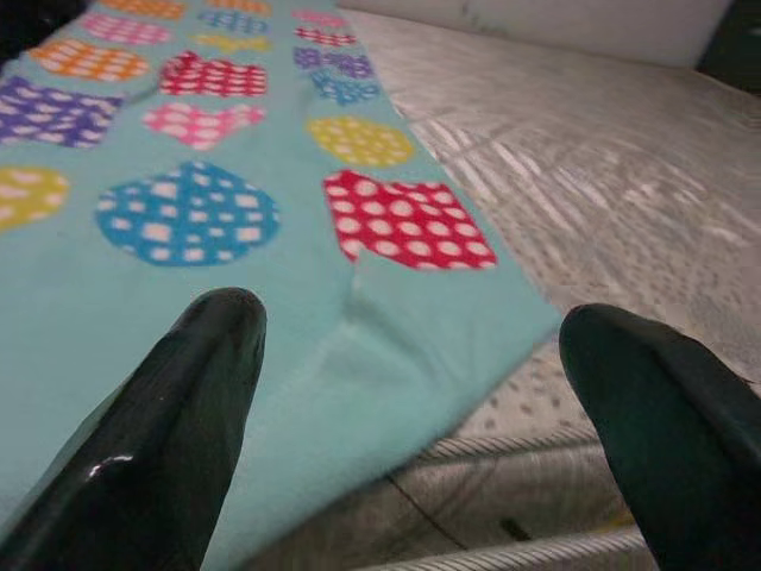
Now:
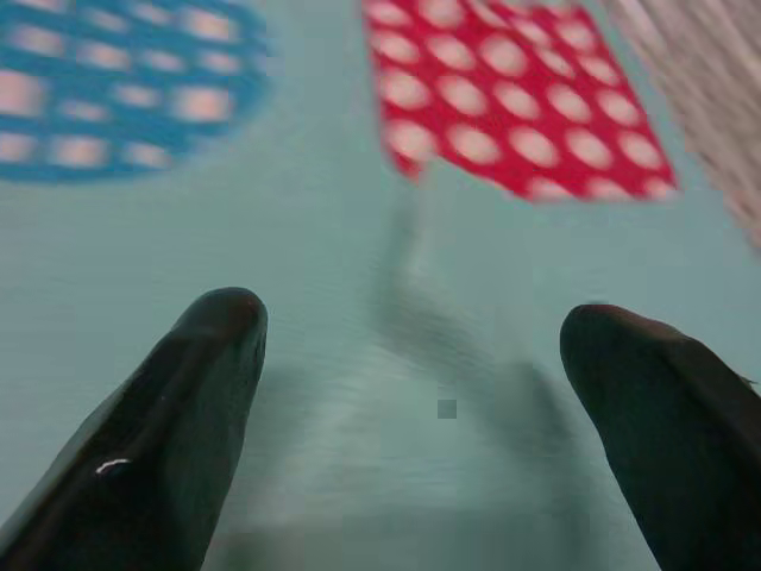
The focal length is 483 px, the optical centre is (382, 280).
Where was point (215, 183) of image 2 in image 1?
[260, 266]
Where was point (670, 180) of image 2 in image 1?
[494, 261]
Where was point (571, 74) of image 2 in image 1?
[439, 215]
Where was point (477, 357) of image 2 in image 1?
[392, 327]
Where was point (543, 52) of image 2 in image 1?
[424, 206]
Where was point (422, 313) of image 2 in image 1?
[365, 312]
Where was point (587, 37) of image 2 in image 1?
[448, 198]
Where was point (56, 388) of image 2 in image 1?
hidden
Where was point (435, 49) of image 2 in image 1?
[364, 206]
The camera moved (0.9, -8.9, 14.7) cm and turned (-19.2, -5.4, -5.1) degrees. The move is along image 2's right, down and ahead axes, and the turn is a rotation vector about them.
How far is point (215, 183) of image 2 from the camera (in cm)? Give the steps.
Match in image 1: (260, 266)
Lens distortion: small
With the camera's turn undone = (260, 266) rotated by (19.2, 5.4, 5.1) degrees = (310, 88)
Disparity in x = 310 − 215 = 95 px
Pixels from centre = 310 − 382 = -72 px
Depth = (focal length × move right − pixels from centre × move ahead) / disparity = (483 × 0.9 − (-72) × 14.7) / 95 = (434.7 − (-1058.4)) / 95 = 1493.1 / 95 = 15.7 cm
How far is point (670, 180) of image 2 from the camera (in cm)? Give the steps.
Match in image 1: (494, 261)
Lens distortion: small
With the camera's turn undone = (494, 261) rotated by (19.2, 5.4, 5.1) degrees = (563, 101)
Disparity in x = 563 − 670 = -107 px
Pixels from centre = 563 − 382 = 181 px
Depth = (focal length × move right − pixels from centre × move ahead) / disparity = (483 × 0.9 − 181 × 14.7) / (-107) = (434.7 − 2660.7) / (-107) = -2226 / (-107) = 20.8 cm
